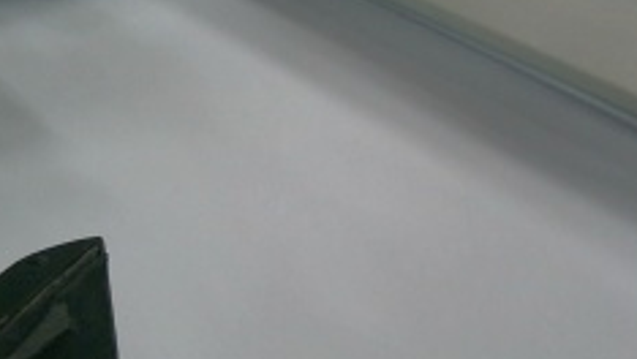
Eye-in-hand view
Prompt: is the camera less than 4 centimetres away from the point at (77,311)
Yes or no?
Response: No.

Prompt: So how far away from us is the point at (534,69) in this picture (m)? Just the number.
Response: 0.268

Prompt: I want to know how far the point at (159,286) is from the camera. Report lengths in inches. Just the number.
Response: 8.5

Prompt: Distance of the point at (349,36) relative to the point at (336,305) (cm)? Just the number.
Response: 15.9

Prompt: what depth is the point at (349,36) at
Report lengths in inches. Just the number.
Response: 12.2

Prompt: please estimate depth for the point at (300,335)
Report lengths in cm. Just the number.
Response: 19.6

